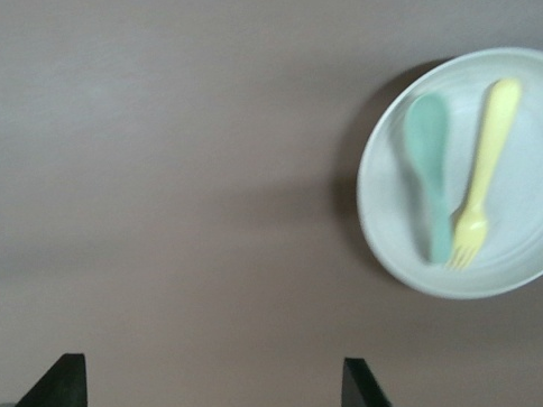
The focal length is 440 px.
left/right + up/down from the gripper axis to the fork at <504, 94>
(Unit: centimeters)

right: 21.7 / up: 14.3

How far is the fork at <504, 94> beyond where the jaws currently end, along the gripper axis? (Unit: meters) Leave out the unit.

0.190

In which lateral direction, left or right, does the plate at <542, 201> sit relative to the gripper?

right

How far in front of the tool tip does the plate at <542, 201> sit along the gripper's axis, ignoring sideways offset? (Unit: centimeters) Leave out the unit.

21.5

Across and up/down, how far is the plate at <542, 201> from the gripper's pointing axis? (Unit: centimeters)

right: 26.9 / up: 5.8

